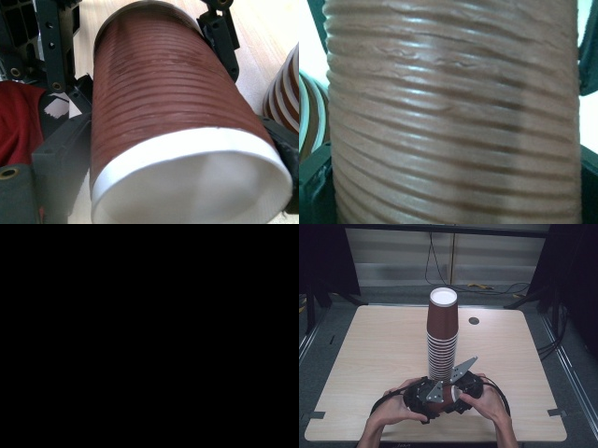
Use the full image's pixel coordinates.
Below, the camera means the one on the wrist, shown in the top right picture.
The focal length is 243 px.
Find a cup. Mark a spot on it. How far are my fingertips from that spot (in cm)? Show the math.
Where the fingertips would meet: at (444, 149), depth ≈ 11.4 cm
Cup: at (455, 138), depth ≈ 4.7 cm
Forward = object depth − fingertip depth = 4.7 − 11.4 = -6.7 cm
Right of the fingertips ≈ -0.3 cm
Down from the fingertips ≈ -0.7 cm
Total distance = √(forward² + right² + down²) = √((-6.7)² + (-0.3)² + (-0.7)²) = 6.7 cm
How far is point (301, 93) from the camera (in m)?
0.129
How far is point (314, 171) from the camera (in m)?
0.069
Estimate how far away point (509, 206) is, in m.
0.049
